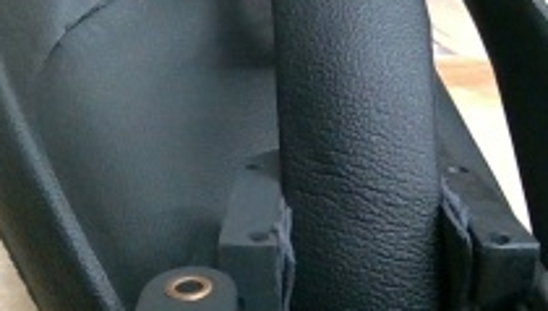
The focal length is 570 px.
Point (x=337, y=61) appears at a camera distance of 7.9 cm.
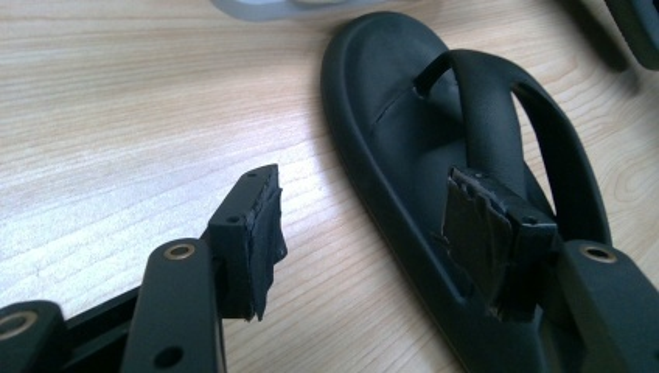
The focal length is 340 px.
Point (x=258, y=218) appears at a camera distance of 8.0 cm.
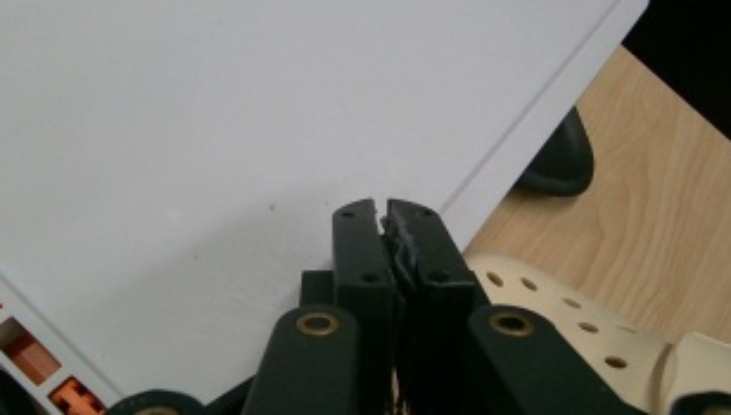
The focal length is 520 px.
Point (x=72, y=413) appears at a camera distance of 8.1 cm.
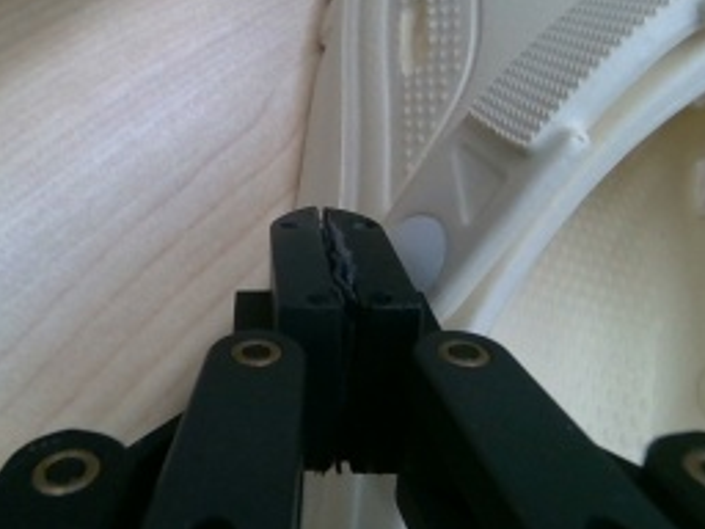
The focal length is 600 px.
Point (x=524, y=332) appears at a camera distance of 17.5 cm.
